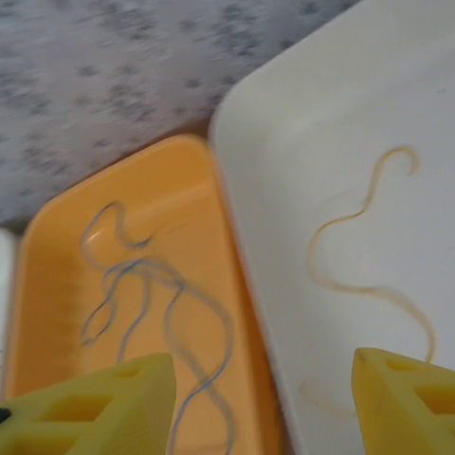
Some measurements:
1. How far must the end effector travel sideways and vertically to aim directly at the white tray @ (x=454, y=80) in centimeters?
Right 16.1 centimetres; up 5.3 centimetres.
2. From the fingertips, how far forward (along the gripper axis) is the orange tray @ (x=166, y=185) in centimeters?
29.3 centimetres.
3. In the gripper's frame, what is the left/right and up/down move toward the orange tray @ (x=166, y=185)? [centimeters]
Left 9.5 centimetres; down 5.0 centimetres.
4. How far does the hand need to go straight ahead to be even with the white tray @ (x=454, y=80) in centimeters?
25.5 centimetres.
